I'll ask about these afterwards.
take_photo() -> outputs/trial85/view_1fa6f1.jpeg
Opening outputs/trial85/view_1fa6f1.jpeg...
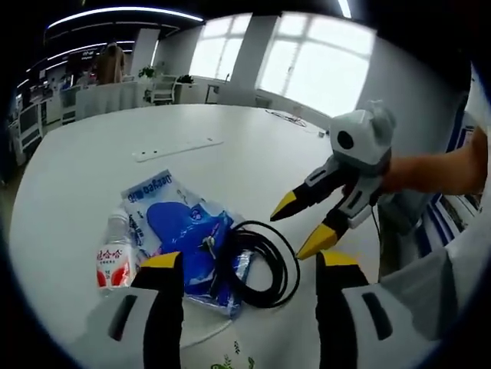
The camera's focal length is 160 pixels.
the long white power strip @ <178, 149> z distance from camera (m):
0.416
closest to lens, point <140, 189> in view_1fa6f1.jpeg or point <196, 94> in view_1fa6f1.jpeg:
point <140, 189> in view_1fa6f1.jpeg
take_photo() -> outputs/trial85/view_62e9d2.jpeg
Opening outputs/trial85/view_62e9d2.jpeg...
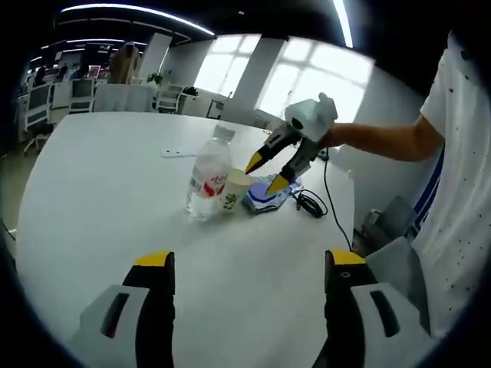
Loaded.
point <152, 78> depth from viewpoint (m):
2.380
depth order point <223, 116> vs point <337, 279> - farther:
point <223, 116>
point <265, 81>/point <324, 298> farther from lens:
point <265, 81>
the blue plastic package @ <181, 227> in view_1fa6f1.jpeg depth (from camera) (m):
0.192
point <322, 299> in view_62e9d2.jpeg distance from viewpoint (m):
0.217
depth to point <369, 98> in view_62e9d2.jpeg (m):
1.689
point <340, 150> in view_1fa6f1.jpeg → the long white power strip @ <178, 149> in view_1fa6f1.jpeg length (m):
0.398
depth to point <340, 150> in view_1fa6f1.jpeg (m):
0.177
